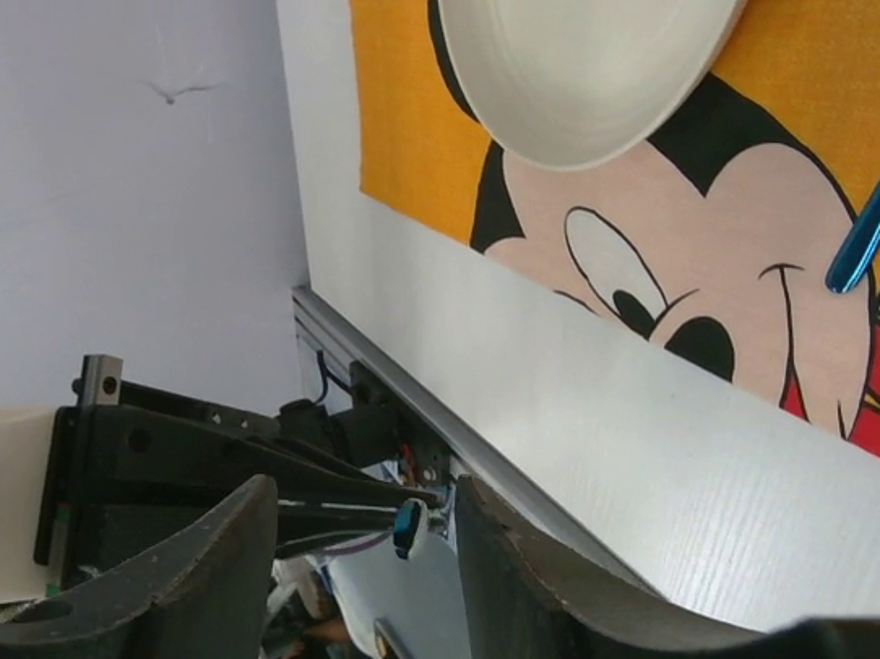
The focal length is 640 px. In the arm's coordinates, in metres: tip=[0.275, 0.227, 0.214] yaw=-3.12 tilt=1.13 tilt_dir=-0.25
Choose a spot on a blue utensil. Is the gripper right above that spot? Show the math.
Blue utensil: at (853, 260)
Spot straight below the gripper: (873, 310)
Offset right in the image ≈ -0.014 m
Offset up in the image ≈ 0.014 m
Image right, in the arm's axes = (cos(yaw), sin(yaw)) = (cos(-3.12), sin(-3.12)) = (-1.000, -0.022)
Image up, in the arm's axes = (-sin(yaw), cos(yaw)) = (0.022, -1.000)
Move = offset right × image right + offset up × image up = -0.014 × (-1.000, -0.022) + 0.014 × (0.022, -1.000) = (0.014, -0.014) m
Target = tip + move = (0.275, 0.227) + (0.014, -0.014) = (0.289, 0.213) m
Length of the move = √(0.014² + (-0.014)²) = 0.01980 m
Lined up (within 0.02 m)? 0.01980 < 0.02, so yes
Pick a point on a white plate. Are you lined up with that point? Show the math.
White plate: at (567, 80)
Spot straight below the gripper: (873, 310)
Offset right in the image ≈ -0.170 m
Offset up in the image ≈ 0.049 m
Image right, in the arm's axes = (cos(yaw), sin(yaw)) = (cos(-3.12), sin(-3.12)) = (-1.000, -0.022)
Image up, in the arm's axes = (-sin(yaw), cos(yaw)) = (0.022, -1.000)
Move = offset right × image right + offset up × image up = -0.170 × (-1.000, -0.022) + 0.049 × (0.022, -1.000) = (0.171, -0.045) m
Target = tip + move = (0.275, 0.227) + (0.171, -0.045) = (0.446, 0.182) m
Length of the move = √(0.171² + (-0.045)²) = 0.177 m
Lined up (within 0.02 m)? 0.177 ≥ 0.02, so no
